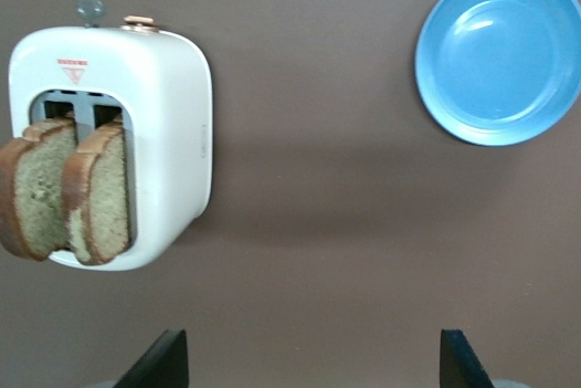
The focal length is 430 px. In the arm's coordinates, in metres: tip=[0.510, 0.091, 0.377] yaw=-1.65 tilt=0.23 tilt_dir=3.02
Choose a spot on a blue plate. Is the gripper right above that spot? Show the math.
Blue plate: at (505, 52)
Where the gripper would land: (336, 129)
Error right in the picture ≈ 0.202 m
Error up in the picture ≈ 0.089 m
Picture right, in the arm's axes = (cos(yaw), sin(yaw)) = (cos(-1.65), sin(-1.65)) = (-0.079, -0.997)
Picture up, in the arm's axes = (-sin(yaw), cos(yaw)) = (0.997, -0.079)
Move = error right × picture right + error up × picture up = 0.202 × (-0.079, -0.997) + 0.089 × (0.997, -0.079) = (0.073, -0.208) m
New position = tip + move = (0.510, 0.091) + (0.073, -0.208) = (0.583, -0.117) m
Distance to move = √(0.073² + (-0.208)²) = 0.220 m
Lined up (within 0.02 m)? 0.220 ≥ 0.02, so no
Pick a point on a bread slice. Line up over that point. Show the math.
Bread slice: at (25, 177)
Where the gripper would land: (336, 129)
Error right in the picture ≈ -0.233 m
Error up in the picture ≈ 0.014 m, ignoring height (the point only appears below the landing spot because of the viewpoint)
Picture right, in the arm's axes = (cos(yaw), sin(yaw)) = (cos(-1.65), sin(-1.65)) = (-0.079, -0.997)
Picture up, in the arm's axes = (-sin(yaw), cos(yaw)) = (0.997, -0.079)
Move = error right × picture right + error up × picture up = -0.233 × (-0.079, -0.997) + 0.014 × (0.997, -0.079) = (0.032, 0.231) m
New position = tip + move = (0.510, 0.091) + (0.032, 0.231) = (0.542, 0.322) m
Distance to move = √(0.032² + 0.231²) = 0.233 m
Lined up before moving (within 0.02 m)? 0.233 ≥ 0.02, so no
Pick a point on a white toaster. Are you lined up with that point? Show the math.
White toaster: at (141, 72)
Where the gripper would land: (336, 129)
Error right in the picture ≈ -0.160 m
Error up in the picture ≈ 0.086 m
Picture right, in the arm's axes = (cos(yaw), sin(yaw)) = (cos(-1.65), sin(-1.65)) = (-0.079, -0.997)
Picture up, in the arm's axes = (-sin(yaw), cos(yaw)) = (0.997, -0.079)
Move = error right × picture right + error up × picture up = -0.160 × (-0.079, -0.997) + 0.086 × (0.997, -0.079) = (0.098, 0.153) m
New position = tip + move = (0.510, 0.091) + (0.098, 0.153) = (0.608, 0.244) m
Distance to move = √(0.098² + 0.153²) = 0.182 m
Lined up (within 0.02 m)? 0.182 ≥ 0.02, so no
